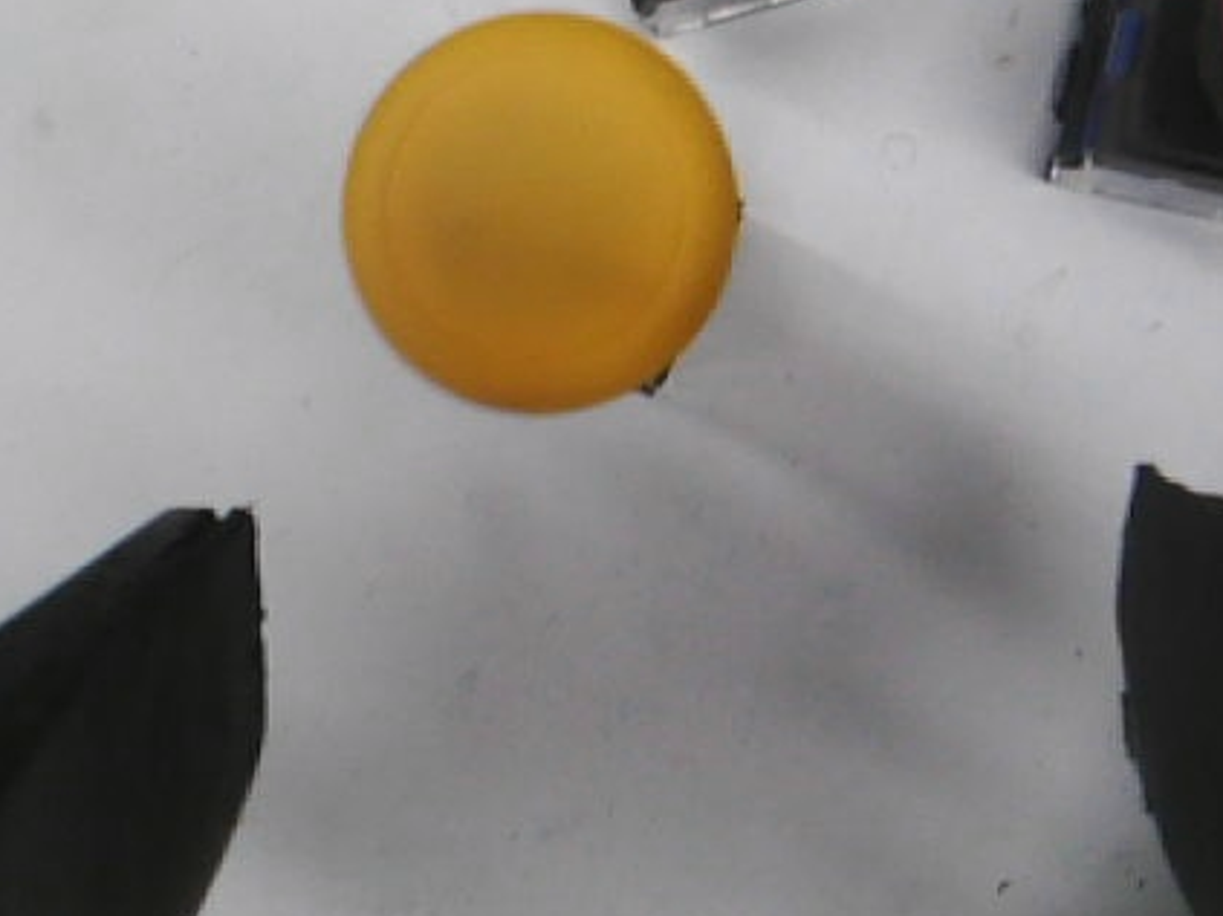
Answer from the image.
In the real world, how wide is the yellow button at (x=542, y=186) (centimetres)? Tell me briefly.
Best guess: 3.8 centimetres.
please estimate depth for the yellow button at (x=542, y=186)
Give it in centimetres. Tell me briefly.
Looks like 13.4 centimetres.
